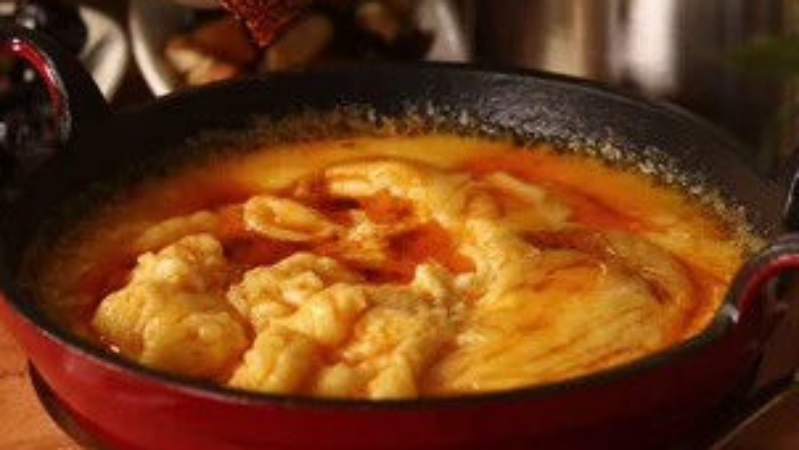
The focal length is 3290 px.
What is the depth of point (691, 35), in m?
0.857
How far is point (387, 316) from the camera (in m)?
0.730
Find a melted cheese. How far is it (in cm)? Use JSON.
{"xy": [390, 266], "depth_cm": 76.8}
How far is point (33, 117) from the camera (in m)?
0.868
